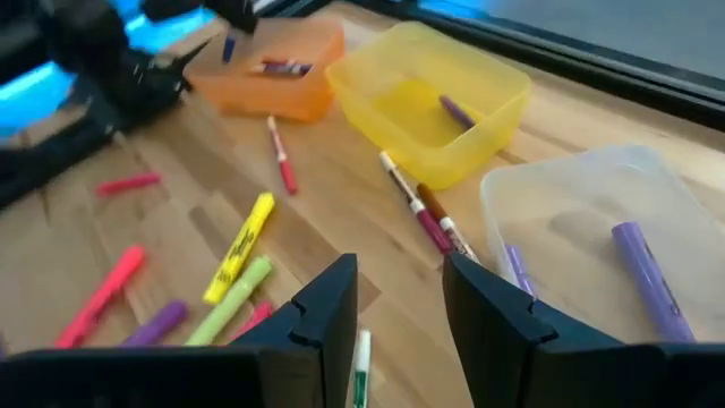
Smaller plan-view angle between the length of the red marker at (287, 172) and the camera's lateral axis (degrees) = 71
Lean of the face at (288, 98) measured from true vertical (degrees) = 6
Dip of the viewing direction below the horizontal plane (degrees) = 52
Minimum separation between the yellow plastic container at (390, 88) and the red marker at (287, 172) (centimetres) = 7.7
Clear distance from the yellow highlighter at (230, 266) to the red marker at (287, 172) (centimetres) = 1.8
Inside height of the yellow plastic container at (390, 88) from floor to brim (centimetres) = 6.3
